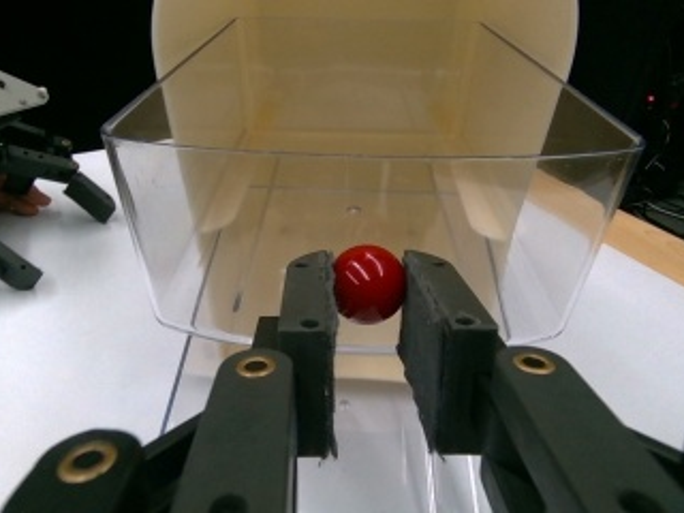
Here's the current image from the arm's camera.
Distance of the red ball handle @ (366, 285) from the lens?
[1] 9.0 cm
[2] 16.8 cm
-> 1
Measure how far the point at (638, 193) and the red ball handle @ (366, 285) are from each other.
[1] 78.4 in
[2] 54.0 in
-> 1
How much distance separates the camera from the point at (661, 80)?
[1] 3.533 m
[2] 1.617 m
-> 2
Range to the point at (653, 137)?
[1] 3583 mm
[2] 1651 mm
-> 2
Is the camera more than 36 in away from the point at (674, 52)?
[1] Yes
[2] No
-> 1
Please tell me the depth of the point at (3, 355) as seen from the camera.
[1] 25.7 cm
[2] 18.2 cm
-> 1
